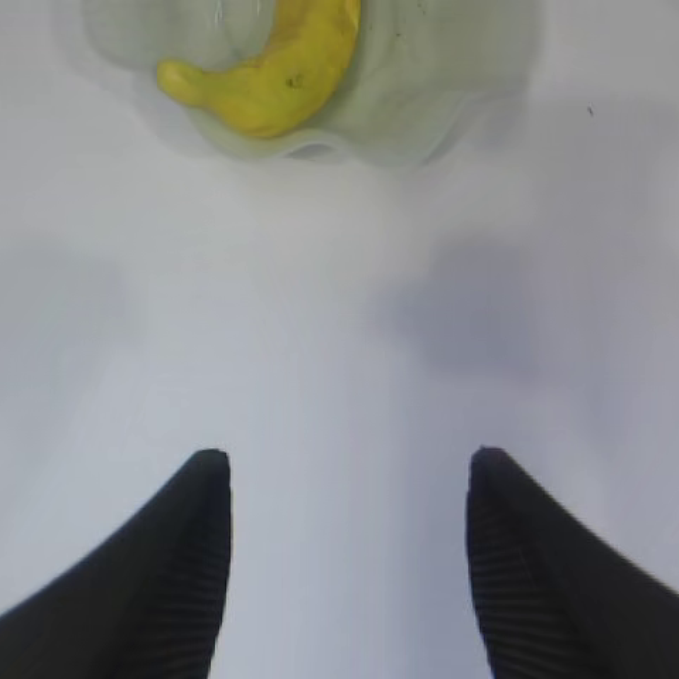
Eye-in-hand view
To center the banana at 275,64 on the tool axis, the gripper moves 1.2 inches left and 2.6 inches up.
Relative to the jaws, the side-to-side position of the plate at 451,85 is 2.2 inches right.
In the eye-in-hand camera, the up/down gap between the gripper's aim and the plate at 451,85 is 2.1 inches up.
